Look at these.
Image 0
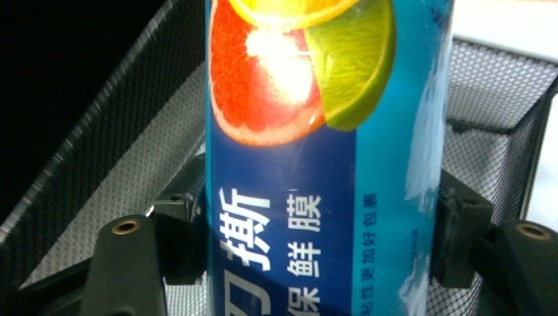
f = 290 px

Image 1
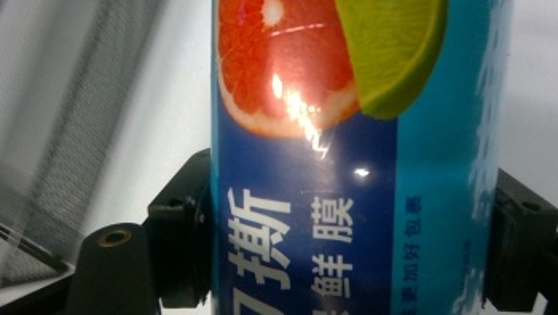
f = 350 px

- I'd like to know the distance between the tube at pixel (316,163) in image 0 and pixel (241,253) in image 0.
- 0.026 m
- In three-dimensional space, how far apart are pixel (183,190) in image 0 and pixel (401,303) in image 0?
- 0.058 m
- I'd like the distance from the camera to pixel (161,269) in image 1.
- 0.075 m
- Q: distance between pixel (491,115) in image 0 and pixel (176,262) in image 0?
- 0.215 m
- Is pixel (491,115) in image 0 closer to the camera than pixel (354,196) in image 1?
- no
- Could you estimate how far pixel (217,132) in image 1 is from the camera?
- 0.068 m
